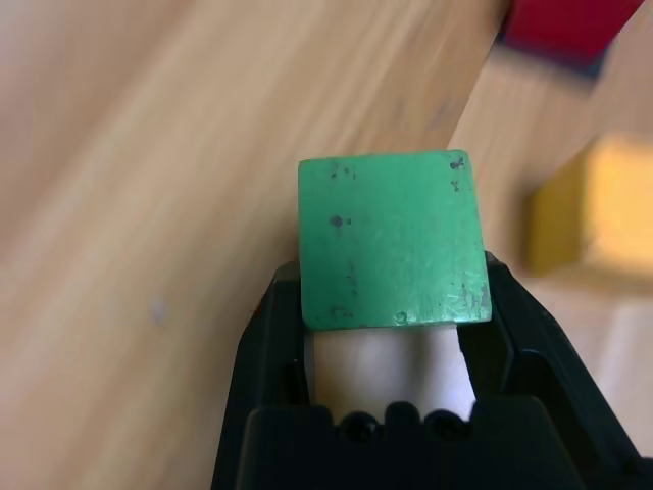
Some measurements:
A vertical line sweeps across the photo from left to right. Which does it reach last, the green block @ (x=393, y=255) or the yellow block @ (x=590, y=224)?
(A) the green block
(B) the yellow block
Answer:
(B)
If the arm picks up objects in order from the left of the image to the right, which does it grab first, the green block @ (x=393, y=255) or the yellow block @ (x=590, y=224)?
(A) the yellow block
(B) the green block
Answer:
(B)
